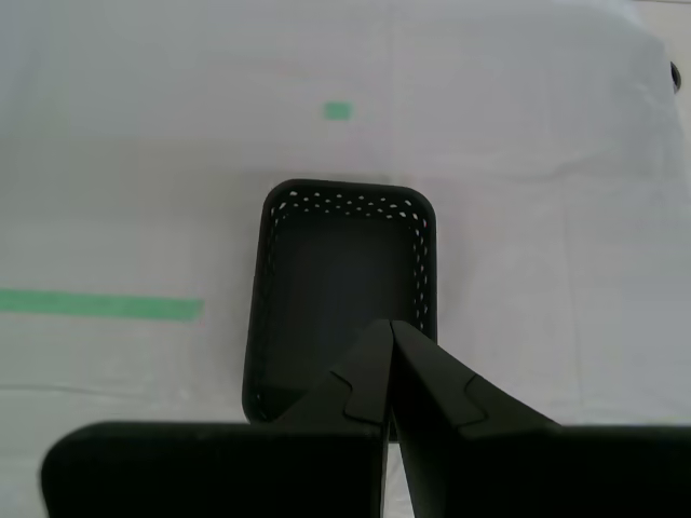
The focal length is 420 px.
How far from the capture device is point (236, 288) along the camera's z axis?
0.363 metres

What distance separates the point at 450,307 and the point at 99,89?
1.313ft

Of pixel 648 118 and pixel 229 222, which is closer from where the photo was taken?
pixel 229 222

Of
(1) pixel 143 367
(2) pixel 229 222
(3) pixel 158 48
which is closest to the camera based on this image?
(1) pixel 143 367

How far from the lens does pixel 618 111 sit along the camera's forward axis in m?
0.441

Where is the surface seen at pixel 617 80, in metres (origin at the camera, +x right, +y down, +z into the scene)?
(0.287, -0.197, 0.452)

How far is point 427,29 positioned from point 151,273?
0.381 m

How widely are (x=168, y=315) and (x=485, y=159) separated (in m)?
0.331

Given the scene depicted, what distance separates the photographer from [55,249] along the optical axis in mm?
362

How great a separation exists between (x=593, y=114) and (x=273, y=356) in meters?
0.408

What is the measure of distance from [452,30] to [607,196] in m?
0.242

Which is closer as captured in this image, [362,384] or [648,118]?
[362,384]

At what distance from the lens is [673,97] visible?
44.8 cm

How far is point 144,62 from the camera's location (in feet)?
1.382

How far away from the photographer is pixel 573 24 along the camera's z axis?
47.0 centimetres

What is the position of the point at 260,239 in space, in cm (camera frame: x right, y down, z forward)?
(-7.0, -1.7, 31.9)

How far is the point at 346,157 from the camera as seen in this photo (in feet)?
1.337

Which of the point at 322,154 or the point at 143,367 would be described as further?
the point at 322,154

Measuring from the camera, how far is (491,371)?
0.360m

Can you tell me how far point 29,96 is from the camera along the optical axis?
40.2 cm

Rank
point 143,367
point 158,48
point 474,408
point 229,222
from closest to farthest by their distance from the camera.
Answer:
point 474,408, point 143,367, point 229,222, point 158,48

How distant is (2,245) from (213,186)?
18.6 centimetres

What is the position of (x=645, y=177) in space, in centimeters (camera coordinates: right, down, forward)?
(29.7, -8.5, 42.2)
